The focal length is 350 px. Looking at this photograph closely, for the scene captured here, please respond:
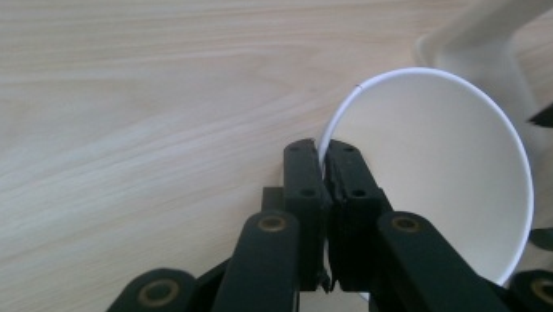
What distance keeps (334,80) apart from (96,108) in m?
0.139

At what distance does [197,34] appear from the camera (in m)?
0.198

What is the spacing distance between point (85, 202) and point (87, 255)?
0.023 meters

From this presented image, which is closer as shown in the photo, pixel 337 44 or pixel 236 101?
pixel 236 101

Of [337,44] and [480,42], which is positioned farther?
[480,42]

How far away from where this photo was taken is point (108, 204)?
163 mm

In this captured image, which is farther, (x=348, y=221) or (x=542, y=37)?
(x=542, y=37)

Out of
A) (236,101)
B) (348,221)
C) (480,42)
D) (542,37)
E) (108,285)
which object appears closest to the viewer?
(348,221)

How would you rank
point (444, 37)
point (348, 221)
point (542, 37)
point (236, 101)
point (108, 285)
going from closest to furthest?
1. point (348, 221)
2. point (108, 285)
3. point (236, 101)
4. point (444, 37)
5. point (542, 37)

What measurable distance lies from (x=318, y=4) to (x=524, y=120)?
19.6 cm

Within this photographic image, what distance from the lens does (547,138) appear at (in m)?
0.304

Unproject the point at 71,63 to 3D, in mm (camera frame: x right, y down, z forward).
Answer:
(-100, -46, 171)

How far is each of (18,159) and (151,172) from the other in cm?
5.5

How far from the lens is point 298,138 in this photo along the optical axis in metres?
0.207

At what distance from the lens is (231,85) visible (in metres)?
0.199

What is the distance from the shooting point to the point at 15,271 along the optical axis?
0.145 meters

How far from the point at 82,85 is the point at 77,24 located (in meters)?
0.033

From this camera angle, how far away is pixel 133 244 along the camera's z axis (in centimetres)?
16.3

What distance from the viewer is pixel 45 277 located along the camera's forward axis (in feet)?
0.486

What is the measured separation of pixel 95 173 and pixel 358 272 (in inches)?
5.22

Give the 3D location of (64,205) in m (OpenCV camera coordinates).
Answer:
(-0.094, 0.022, 0.157)

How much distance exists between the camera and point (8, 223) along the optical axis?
0.148 meters

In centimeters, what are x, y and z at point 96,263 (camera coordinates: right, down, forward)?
(-7.9, 4.7, 15.6)
